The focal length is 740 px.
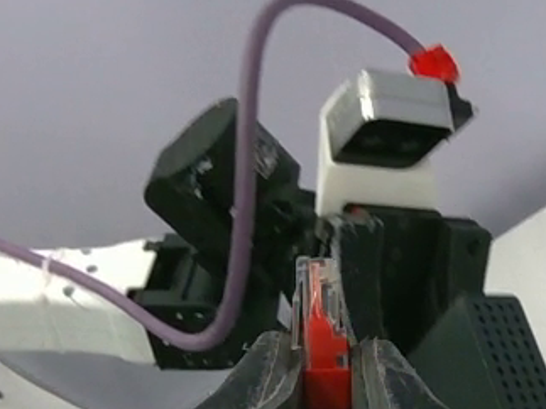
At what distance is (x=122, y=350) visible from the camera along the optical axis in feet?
1.486

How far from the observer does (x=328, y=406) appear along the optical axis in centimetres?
12.1

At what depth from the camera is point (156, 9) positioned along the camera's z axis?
68.5 centimetres

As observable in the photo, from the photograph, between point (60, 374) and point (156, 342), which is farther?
point (60, 374)

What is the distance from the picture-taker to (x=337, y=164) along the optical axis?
0.319 m

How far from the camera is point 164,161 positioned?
1.276 ft

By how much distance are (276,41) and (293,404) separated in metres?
0.619

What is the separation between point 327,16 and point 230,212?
1.181 ft

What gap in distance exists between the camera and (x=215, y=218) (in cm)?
37.8

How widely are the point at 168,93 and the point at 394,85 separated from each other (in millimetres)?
456

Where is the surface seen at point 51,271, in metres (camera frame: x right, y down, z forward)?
(-0.133, 0.042, 0.458)

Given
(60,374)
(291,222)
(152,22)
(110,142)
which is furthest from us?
(60,374)

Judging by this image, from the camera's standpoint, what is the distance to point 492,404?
22.8cm

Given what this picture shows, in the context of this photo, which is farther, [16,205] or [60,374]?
[60,374]

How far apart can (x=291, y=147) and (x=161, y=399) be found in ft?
1.296

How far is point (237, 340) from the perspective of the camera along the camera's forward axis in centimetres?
41.8

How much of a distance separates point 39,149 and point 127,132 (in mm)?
90

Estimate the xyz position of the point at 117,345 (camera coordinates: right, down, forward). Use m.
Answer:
(-0.093, 0.087, 0.452)

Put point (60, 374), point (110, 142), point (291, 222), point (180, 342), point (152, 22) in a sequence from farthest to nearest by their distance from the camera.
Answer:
point (60, 374)
point (110, 142)
point (152, 22)
point (180, 342)
point (291, 222)

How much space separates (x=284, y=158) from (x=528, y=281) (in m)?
0.400

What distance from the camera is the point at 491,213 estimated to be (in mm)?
792

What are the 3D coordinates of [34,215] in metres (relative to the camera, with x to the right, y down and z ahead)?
(-0.248, 0.013, 0.798)

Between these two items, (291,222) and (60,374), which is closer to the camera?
(291,222)
